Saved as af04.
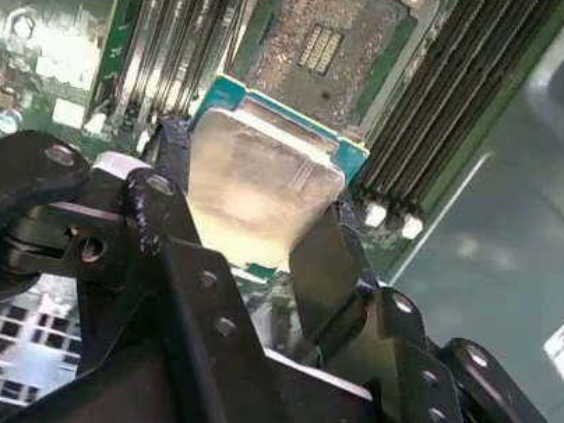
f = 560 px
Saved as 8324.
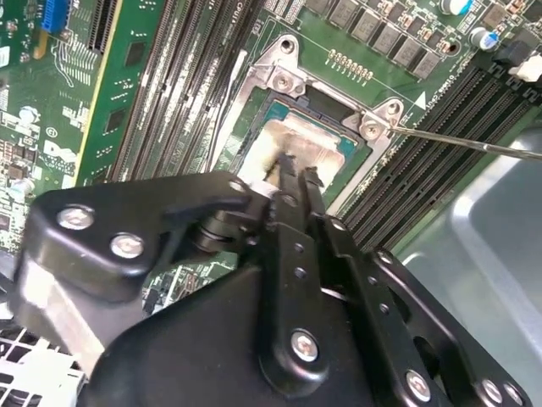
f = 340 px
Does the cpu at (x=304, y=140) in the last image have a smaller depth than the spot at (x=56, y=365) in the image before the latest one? Yes
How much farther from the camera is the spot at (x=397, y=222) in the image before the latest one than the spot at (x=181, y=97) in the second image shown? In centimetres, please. 12.6 centimetres
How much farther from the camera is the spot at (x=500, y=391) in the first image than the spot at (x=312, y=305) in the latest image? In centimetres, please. 3.5 centimetres
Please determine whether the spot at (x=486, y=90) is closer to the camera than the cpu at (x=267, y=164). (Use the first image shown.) No
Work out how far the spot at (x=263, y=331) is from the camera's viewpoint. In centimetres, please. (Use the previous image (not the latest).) 35.5 centimetres
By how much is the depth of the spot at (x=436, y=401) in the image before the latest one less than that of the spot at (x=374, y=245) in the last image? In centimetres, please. 10.8 centimetres
